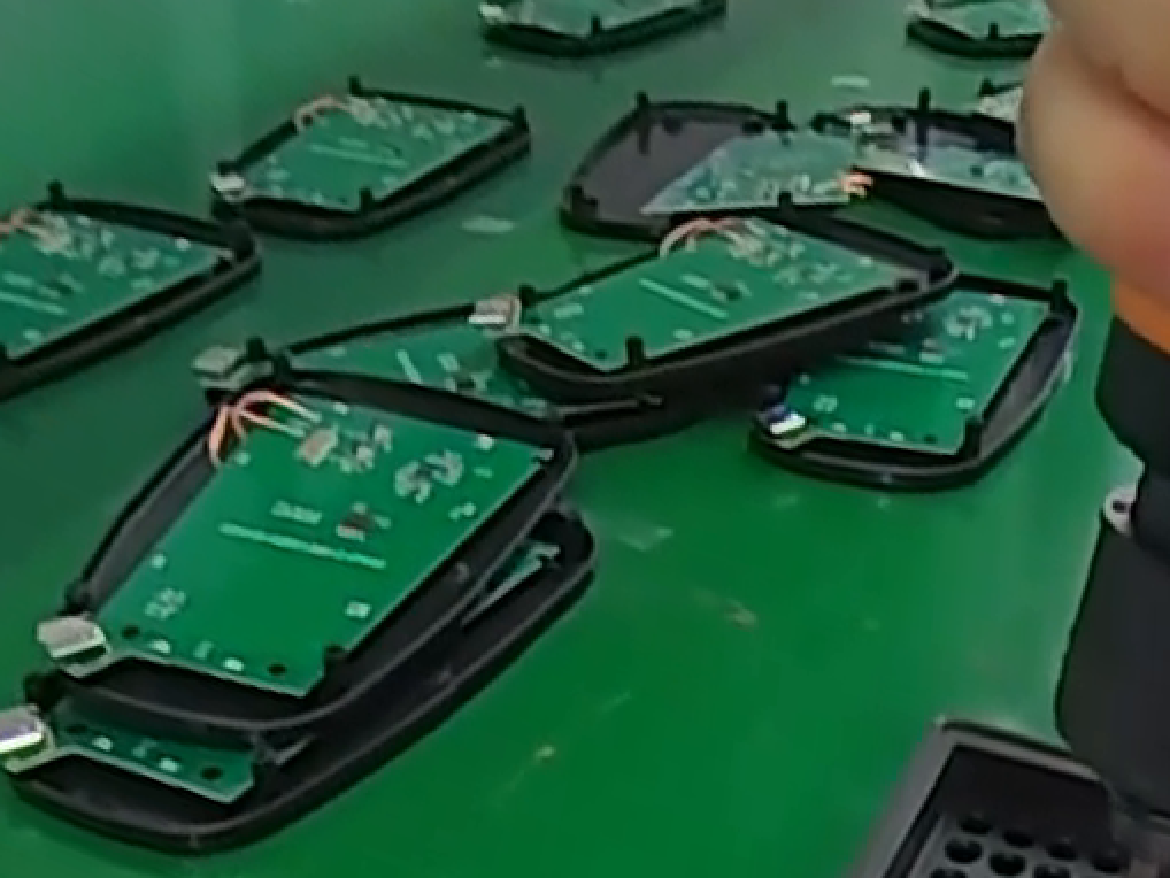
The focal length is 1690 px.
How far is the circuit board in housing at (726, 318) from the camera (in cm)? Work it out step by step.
Edge pixels: (498, 346), (950, 258)
True size ≈ 10.1 cm
Apparent size = √((950 - 498)² + (346 - 258)²) = 460 px
Distance from the camera = focal length · true size / apparent size = 1690 · 10.1 / 460 = 37.1 cm
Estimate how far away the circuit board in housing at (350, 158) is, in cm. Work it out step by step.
Edge pixels: (267, 233), (522, 106)
True size ≈ 7.8 cm
Apparent size = √((522 - 267)² + (233 - 106)²) = 285 px
Distance from the camera = focal length · true size / apparent size = 1690 · 7.8 / 285 = 46.3 cm
